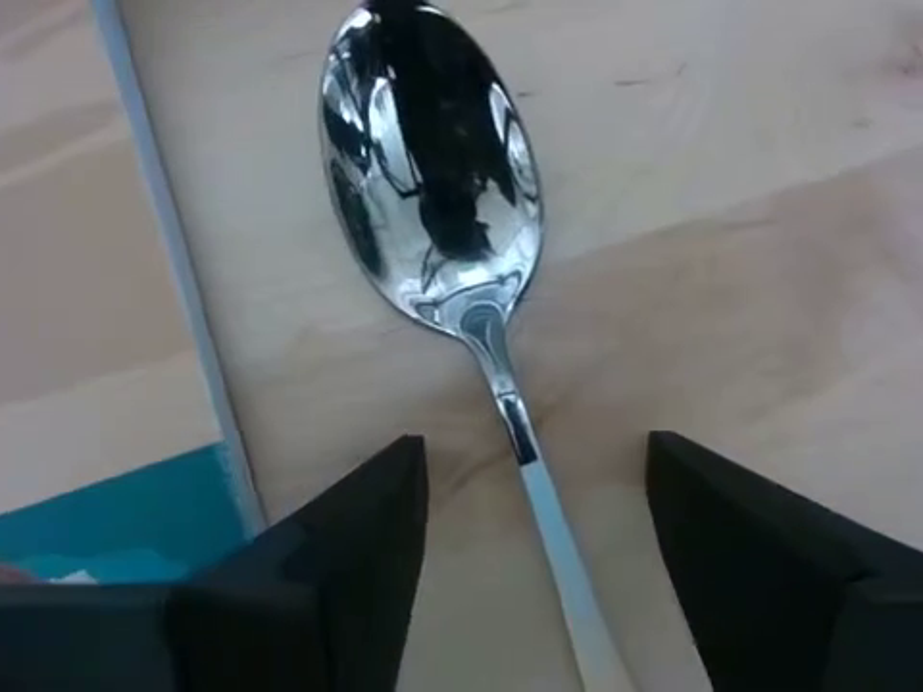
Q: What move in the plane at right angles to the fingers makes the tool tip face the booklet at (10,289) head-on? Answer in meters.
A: left: 0.090 m, then up: 0.029 m
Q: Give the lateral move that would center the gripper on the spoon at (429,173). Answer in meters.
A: left: 0.017 m
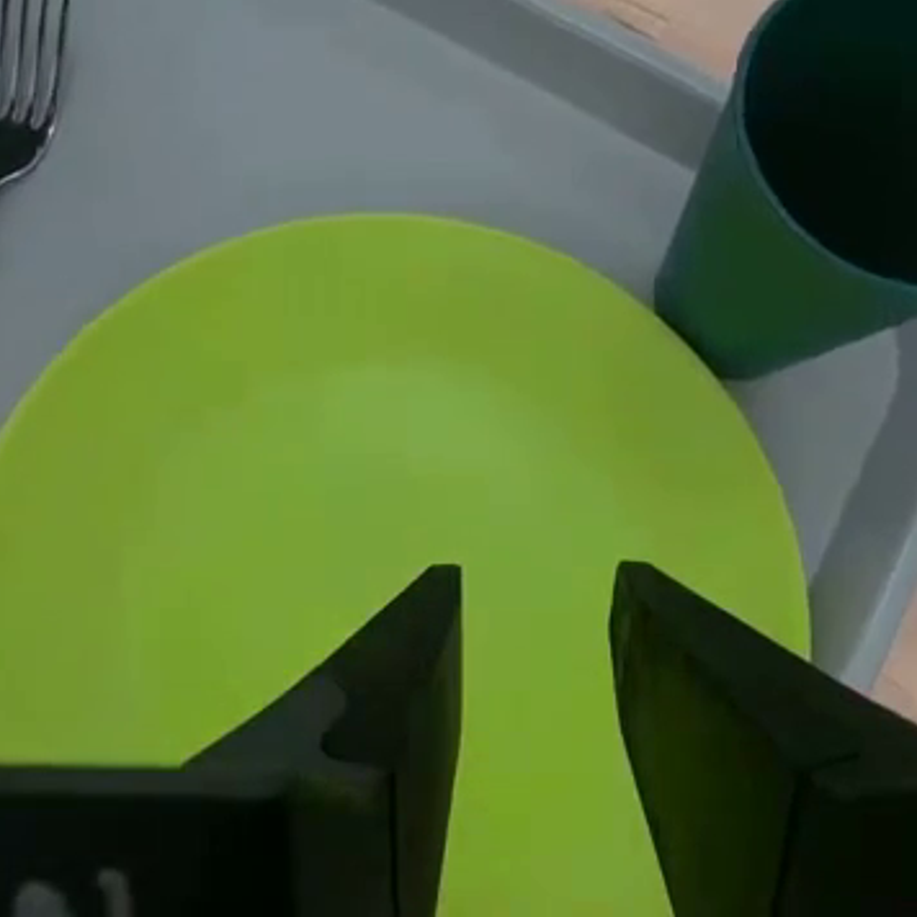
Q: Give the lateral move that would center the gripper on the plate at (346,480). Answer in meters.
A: left: 0.044 m
